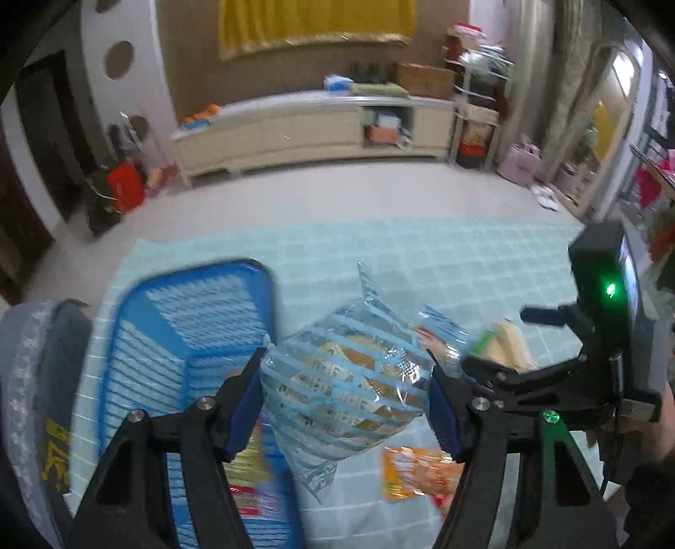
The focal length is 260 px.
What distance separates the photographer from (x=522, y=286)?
33.8 cm

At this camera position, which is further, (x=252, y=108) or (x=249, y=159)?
(x=249, y=159)

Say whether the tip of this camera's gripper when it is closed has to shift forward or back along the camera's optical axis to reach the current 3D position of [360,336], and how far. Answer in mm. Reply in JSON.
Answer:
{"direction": "back", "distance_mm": 31}

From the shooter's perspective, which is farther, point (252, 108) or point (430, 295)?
point (252, 108)

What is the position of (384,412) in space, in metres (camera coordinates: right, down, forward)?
(0.016, 0.049, 0.088)

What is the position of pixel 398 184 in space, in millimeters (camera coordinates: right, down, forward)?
(300, -511, 1267)

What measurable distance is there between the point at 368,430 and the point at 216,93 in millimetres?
1848

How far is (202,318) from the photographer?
236 millimetres

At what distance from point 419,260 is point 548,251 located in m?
0.293

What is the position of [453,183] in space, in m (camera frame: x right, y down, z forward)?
(0.638, -0.562, 1.300)

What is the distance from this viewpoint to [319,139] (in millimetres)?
1279

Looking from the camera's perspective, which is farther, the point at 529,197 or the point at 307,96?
the point at 529,197

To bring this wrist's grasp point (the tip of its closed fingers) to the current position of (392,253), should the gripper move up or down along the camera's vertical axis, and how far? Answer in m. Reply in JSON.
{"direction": "up", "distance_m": 0.078}

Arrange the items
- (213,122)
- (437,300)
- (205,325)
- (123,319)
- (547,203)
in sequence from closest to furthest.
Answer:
(123,319) < (205,325) < (437,300) < (213,122) < (547,203)

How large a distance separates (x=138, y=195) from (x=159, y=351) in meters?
1.679

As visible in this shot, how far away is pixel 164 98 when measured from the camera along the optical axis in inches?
41.86

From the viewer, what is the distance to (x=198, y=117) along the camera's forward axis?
42.24 inches

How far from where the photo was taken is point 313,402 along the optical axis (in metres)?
0.088

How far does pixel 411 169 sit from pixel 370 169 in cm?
24.9

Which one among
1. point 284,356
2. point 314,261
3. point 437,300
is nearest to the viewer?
point 284,356

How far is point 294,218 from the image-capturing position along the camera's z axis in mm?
1111

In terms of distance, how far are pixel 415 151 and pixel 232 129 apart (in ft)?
3.520

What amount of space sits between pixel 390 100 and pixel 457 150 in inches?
21.77

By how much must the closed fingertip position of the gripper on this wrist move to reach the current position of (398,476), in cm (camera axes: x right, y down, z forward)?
(5.6, 15.4, 6.6)

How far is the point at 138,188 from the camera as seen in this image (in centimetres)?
124.8

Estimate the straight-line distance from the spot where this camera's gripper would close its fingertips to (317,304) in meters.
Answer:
0.198

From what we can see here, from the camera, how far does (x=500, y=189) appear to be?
130.5 cm
